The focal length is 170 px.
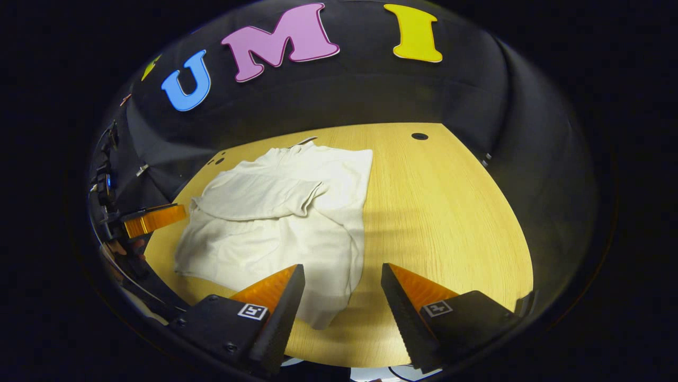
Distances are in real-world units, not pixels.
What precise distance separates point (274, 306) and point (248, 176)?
0.47 metres

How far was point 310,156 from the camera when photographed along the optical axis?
0.46 m

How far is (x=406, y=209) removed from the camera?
0.951ft

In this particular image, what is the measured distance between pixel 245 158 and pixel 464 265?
755mm

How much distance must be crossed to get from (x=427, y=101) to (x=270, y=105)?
57.6 cm

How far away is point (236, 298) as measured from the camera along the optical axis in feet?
0.24

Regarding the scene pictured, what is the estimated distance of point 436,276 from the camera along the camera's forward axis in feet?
0.62

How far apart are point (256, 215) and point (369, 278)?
0.26m

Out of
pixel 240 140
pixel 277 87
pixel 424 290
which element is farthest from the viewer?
pixel 240 140

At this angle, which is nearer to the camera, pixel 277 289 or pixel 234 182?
pixel 277 289

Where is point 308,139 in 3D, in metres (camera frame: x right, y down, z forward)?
(-0.115, -0.231, 0.590)

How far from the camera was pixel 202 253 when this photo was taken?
26.7cm

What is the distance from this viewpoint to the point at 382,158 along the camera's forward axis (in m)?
0.42

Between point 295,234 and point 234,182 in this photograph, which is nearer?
point 295,234

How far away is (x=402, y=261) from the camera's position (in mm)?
220

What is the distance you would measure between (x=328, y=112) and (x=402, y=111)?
0.898ft

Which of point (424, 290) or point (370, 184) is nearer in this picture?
point (424, 290)

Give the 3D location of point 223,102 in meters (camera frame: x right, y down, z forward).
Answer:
(-0.465, -0.418, 0.460)

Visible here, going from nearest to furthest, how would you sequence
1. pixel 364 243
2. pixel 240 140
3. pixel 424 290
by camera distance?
pixel 424 290
pixel 364 243
pixel 240 140

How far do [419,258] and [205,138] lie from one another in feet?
3.30

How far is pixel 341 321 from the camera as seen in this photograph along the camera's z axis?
16.6cm

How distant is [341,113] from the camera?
0.56 meters

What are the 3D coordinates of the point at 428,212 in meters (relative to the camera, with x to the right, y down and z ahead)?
(0.160, 0.035, 0.275)
